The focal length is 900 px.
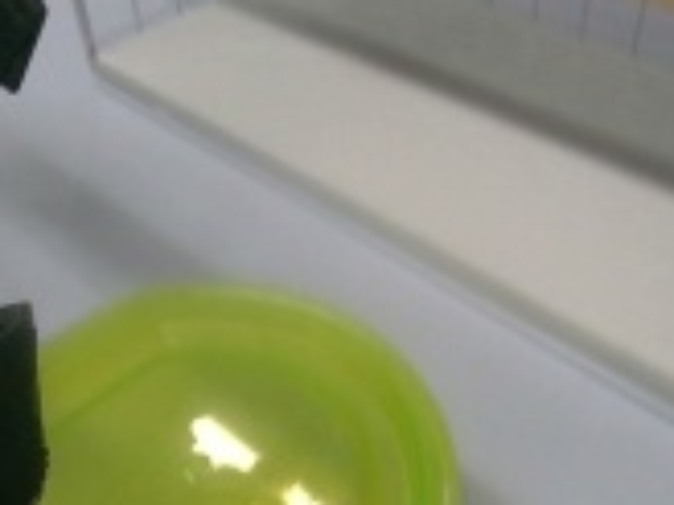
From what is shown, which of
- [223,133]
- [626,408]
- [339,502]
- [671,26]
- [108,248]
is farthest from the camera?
[671,26]

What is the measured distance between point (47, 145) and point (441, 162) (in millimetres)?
171

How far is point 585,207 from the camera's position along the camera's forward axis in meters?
0.318

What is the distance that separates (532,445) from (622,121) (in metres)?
0.156

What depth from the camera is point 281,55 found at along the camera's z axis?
0.408 metres

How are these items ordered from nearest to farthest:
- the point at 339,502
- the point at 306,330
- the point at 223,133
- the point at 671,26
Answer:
1. the point at 339,502
2. the point at 306,330
3. the point at 223,133
4. the point at 671,26

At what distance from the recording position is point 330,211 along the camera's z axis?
0.337 m

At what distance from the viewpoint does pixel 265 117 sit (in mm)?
370

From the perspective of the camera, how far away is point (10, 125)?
1.306ft

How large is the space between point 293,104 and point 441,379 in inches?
5.90

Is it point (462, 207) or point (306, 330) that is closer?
point (306, 330)

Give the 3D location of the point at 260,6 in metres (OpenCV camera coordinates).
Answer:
(-0.038, -0.119, 0.443)

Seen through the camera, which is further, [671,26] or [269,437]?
[671,26]

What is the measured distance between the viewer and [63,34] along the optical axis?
1.514ft

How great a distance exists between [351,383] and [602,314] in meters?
0.114

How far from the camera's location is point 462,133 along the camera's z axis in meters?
0.355

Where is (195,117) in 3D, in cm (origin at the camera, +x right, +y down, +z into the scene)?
(-5.9, -5.6, 37.5)

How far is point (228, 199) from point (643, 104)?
16.9 cm

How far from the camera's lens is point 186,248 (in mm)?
330

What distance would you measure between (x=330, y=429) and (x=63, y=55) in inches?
12.55

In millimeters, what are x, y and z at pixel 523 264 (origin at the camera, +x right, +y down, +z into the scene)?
(61, 5, 297)

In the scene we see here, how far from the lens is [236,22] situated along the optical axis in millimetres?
432

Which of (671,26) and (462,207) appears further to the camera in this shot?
(671,26)
